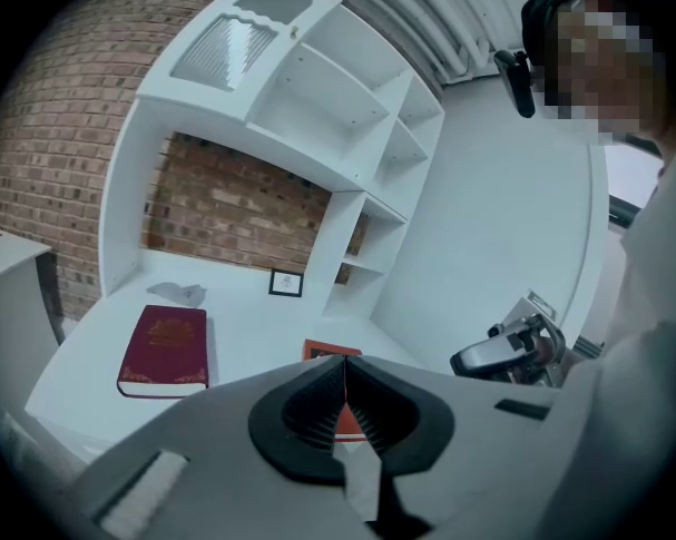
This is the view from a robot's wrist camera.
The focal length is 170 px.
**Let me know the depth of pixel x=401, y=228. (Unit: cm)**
72.8 cm.

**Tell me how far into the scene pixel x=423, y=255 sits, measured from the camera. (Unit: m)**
0.960 m.

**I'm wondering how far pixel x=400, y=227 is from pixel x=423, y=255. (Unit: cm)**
34.5 cm.

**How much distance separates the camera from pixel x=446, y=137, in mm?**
904 mm.

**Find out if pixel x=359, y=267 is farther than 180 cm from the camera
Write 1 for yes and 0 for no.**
0

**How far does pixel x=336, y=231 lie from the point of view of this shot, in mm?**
643 mm.

